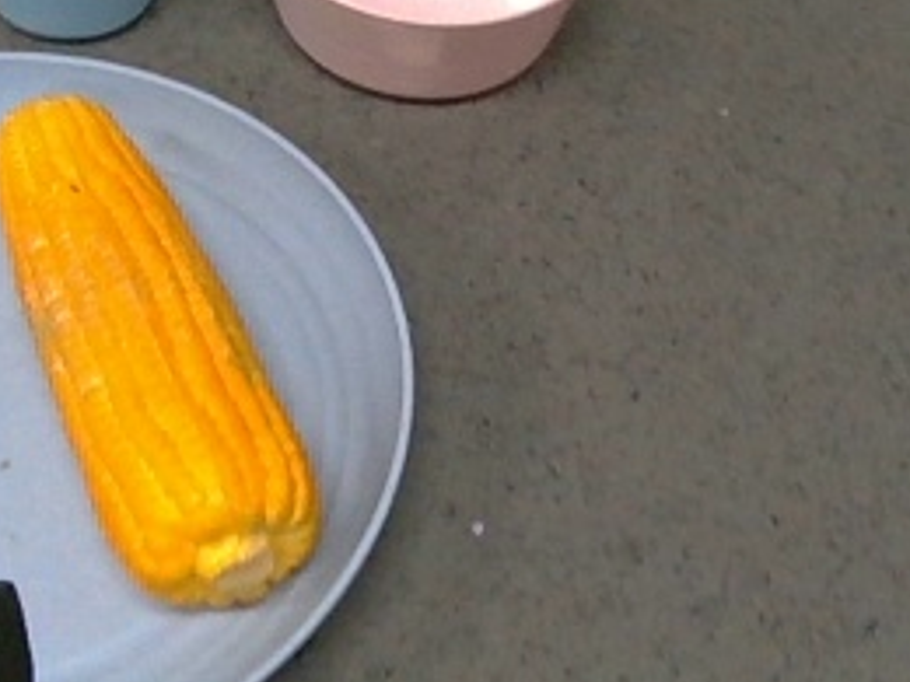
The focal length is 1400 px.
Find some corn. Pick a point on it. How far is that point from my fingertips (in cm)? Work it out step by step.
Where the fingertips would meet: at (572, 619), depth: about 10.0 cm
Corn: at (187, 438), depth: about 31.4 cm
Ahead = object depth - fingertip depth = 31.4 - 10.0 = 21.4 cm
Right of the fingertips: about -7.0 cm
Down from the fingertips: about 0.7 cm
Total distance = sqrt(ahead^2 + right^2 + down^2) = sqrt(21.4^2 + (-7.0)^2 + 0.7^2) = 22.5 cm
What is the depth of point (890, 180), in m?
0.469
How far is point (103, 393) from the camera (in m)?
0.326
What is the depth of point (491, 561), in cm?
36.0
